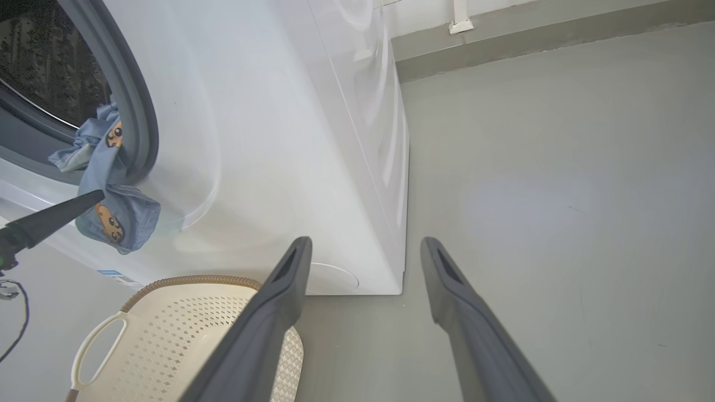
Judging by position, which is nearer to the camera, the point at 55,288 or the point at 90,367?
the point at 90,367

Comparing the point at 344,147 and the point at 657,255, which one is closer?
the point at 344,147

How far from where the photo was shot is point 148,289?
1.366 feet

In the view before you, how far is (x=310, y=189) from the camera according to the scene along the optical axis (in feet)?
0.813

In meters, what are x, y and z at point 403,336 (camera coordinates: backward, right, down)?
(-0.382, 0.065, 0.191)

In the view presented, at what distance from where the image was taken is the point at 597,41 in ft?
2.429

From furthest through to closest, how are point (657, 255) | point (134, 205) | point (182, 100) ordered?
point (657, 255), point (134, 205), point (182, 100)

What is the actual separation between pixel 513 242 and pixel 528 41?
673 mm

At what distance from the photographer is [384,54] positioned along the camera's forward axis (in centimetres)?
43.4

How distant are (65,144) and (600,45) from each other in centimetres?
118.7

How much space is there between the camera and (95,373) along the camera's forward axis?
35.7 cm

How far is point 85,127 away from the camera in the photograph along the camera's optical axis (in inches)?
11.88

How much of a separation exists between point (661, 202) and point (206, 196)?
24.65 inches

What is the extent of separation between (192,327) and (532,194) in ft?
2.084

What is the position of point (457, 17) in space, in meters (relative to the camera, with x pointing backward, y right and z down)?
(-0.819, 0.306, -0.559)

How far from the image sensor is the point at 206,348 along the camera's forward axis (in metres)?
0.464

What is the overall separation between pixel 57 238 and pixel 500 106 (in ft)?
3.044

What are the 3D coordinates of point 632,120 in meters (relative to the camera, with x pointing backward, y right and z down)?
(-0.516, 0.541, -0.159)

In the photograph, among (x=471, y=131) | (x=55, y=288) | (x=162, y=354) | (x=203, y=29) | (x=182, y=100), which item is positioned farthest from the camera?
(x=55, y=288)

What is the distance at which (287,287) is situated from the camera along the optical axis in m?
0.077

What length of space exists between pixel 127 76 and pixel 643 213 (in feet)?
2.105

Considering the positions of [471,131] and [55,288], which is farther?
[55,288]

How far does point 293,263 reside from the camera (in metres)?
0.086
